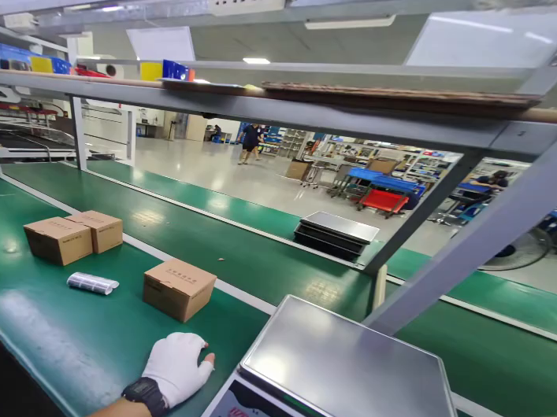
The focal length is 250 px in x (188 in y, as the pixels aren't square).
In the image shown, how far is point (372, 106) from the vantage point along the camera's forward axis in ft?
1.38

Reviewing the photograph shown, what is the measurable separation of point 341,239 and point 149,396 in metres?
0.85

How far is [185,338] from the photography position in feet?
1.25

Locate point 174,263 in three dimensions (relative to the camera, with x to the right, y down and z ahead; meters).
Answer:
(-0.229, 0.163, 0.504)

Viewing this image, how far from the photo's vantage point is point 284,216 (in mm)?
6409

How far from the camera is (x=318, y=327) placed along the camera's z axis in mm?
443

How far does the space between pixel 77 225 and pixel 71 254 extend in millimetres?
103

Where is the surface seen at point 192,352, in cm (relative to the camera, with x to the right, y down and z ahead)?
(-13.7, 31.8, 35.7)

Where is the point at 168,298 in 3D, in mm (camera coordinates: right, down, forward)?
(-216, 239, 440)

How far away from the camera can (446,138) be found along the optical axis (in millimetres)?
409

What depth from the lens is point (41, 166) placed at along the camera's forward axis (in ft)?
4.54

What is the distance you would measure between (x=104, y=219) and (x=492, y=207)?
0.79m

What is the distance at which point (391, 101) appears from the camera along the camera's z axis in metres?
0.41

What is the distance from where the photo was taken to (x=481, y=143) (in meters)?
0.40

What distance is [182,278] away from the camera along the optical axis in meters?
0.46

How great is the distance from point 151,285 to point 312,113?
0.51 m
